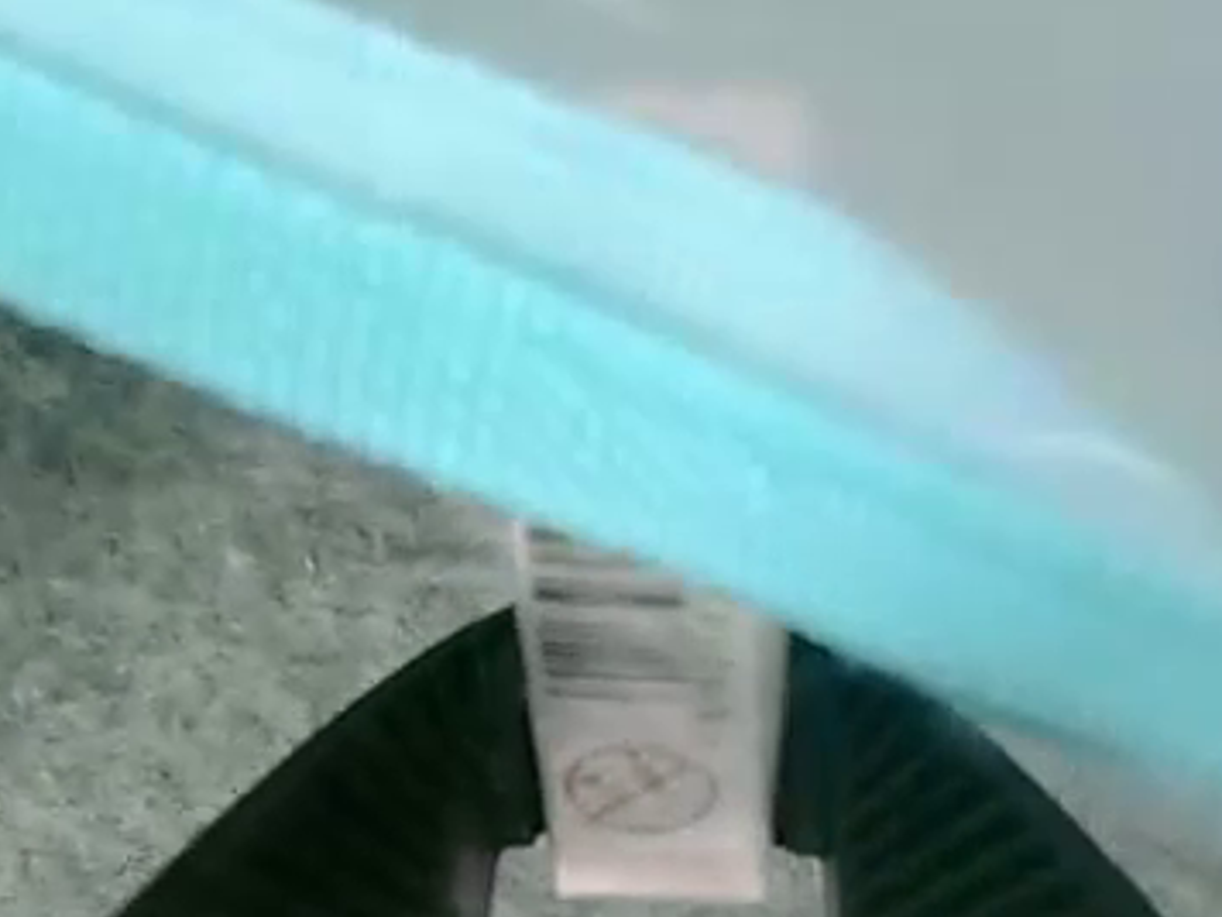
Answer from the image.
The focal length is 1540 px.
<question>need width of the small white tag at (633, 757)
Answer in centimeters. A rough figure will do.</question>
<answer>around 2 centimeters</answer>
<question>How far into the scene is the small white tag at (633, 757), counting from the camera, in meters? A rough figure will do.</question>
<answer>around 0.11 meters</answer>
